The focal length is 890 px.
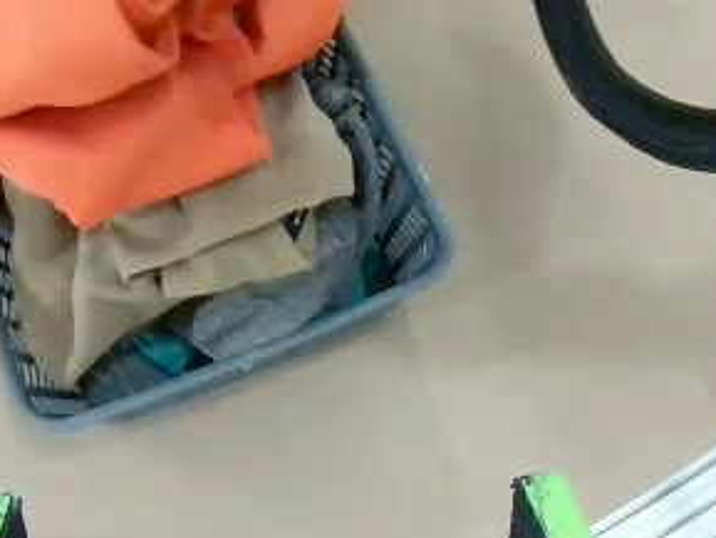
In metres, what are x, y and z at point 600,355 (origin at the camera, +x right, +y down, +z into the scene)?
(0.154, 0.056, 0.551)

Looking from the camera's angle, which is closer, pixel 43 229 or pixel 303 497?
pixel 43 229

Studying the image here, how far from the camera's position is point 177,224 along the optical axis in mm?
392

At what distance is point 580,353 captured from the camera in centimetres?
55.1

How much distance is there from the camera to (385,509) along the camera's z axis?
52.3cm

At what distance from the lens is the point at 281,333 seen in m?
0.467

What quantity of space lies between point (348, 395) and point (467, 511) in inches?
3.99

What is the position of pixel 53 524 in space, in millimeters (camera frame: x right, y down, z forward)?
(-180, 157, 504)

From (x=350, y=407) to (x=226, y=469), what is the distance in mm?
83

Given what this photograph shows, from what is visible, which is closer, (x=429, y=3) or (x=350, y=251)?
(x=350, y=251)

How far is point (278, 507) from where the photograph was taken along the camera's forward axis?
518 mm

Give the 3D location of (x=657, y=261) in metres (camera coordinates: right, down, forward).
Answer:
(0.197, -0.003, 0.567)

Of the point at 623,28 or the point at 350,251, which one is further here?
the point at 623,28

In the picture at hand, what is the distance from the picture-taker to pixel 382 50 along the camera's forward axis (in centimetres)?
58.3

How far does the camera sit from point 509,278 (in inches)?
21.95

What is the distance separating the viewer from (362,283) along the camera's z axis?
52.3 centimetres

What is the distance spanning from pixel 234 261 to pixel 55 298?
0.092 metres

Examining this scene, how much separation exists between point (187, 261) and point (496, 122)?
26.1 centimetres

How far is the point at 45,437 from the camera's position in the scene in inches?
20.25

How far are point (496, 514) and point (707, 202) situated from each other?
249 millimetres

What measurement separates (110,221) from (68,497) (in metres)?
0.207
